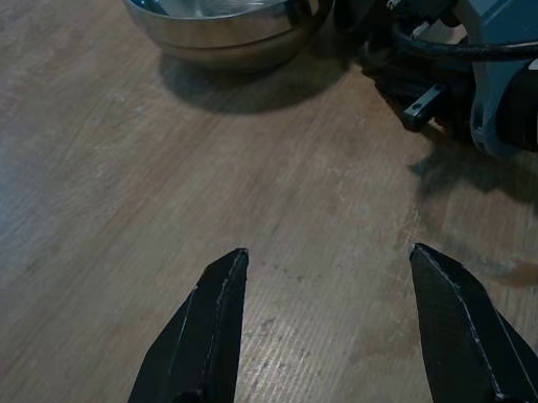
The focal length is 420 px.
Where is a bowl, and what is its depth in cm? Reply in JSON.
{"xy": [227, 4], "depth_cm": 35.8}
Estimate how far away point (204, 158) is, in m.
0.290
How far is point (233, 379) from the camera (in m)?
0.086
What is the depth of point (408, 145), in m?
0.287
